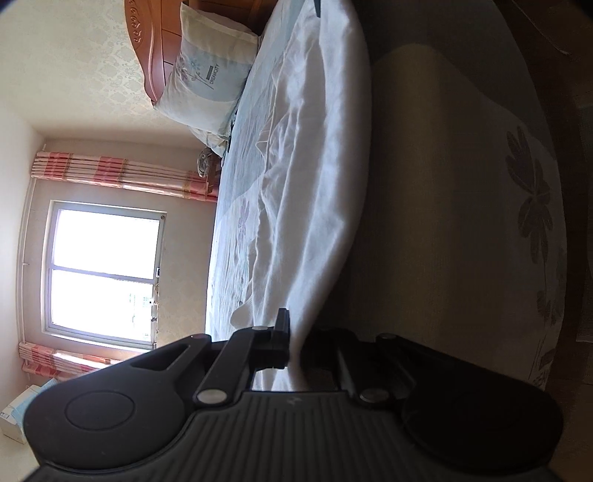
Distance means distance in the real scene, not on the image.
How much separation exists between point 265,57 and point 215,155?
1.434m

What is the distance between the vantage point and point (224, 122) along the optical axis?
119.4cm

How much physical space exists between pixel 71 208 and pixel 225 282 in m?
2.675

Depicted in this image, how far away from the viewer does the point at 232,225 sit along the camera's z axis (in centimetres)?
62.1

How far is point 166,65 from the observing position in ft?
3.672

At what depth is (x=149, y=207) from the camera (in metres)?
2.420

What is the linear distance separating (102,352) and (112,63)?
255.4 cm

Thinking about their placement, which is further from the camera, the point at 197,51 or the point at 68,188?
the point at 68,188

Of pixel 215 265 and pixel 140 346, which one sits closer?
pixel 215 265

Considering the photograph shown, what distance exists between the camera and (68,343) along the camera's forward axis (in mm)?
2038

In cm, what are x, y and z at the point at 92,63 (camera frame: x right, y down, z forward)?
(-126.3, -117.3, 107.1)

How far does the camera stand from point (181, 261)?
8.202 ft

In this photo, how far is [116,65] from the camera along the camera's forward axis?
3.771 feet

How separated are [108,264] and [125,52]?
6.610 ft

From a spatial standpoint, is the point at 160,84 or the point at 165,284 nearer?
the point at 160,84

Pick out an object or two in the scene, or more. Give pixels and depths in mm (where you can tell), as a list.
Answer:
- bed (237, 230)
- carved wooden headboard (159, 48): 980 mm
- pillow (208, 74): 852 mm

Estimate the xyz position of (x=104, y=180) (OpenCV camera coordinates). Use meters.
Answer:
(-1.791, -0.664, 2.118)

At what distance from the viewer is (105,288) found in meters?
2.316
